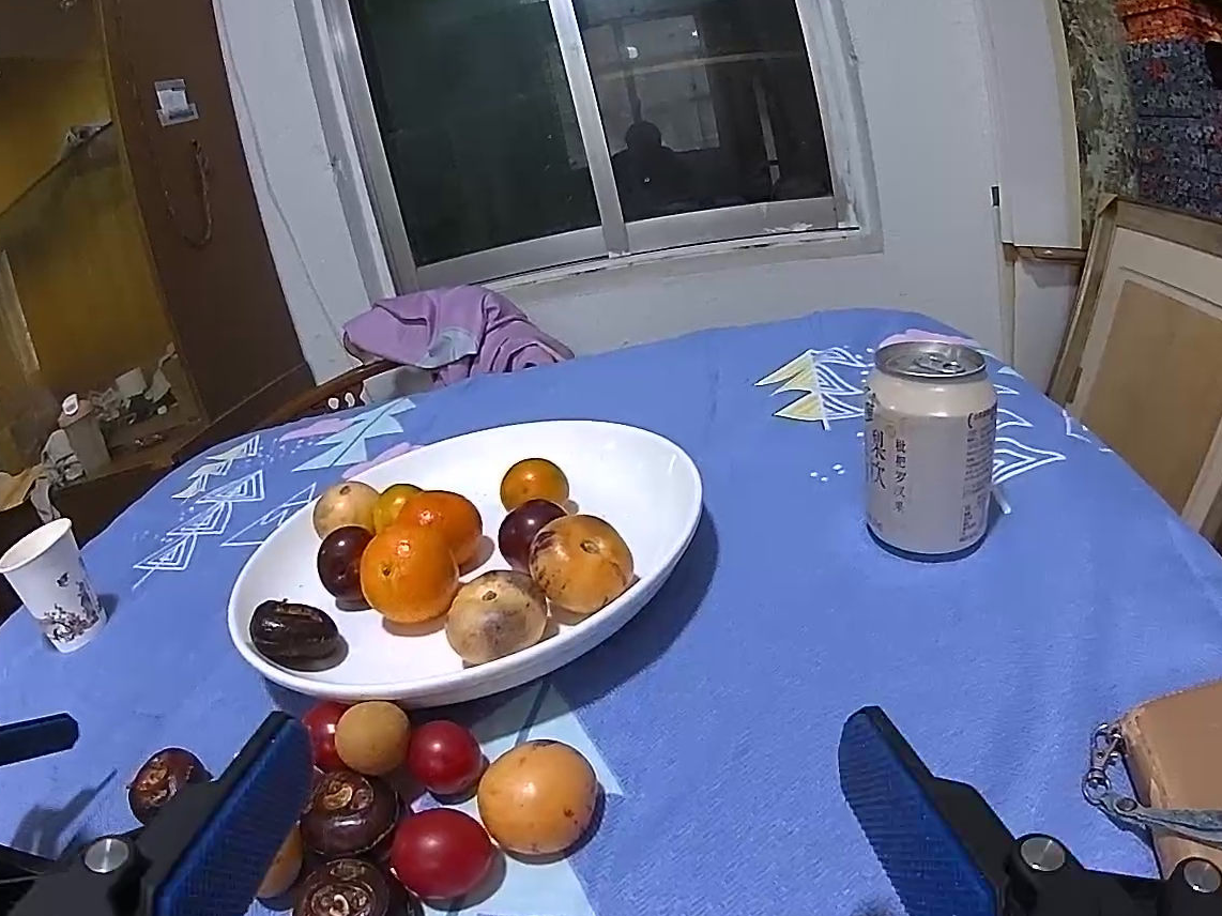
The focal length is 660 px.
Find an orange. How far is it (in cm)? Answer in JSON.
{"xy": [411, 580], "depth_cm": 29.1}
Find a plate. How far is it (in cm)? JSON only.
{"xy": [630, 474], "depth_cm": 37.9}
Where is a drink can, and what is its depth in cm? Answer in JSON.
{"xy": [928, 392], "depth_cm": 24.6}
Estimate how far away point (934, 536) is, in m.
0.27
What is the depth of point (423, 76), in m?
1.28
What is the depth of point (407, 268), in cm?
152.9
